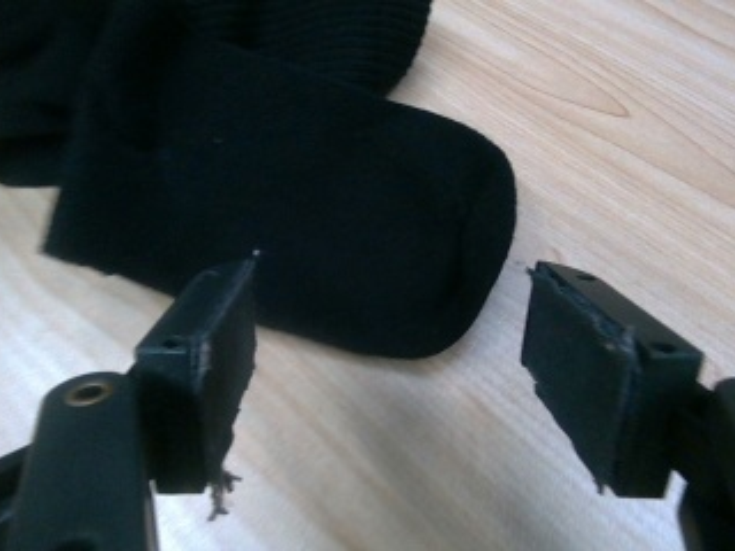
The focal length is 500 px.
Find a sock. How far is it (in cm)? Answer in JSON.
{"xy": [240, 157], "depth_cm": 15.4}
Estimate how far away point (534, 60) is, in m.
0.184
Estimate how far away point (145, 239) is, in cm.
14.7
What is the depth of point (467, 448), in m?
0.131
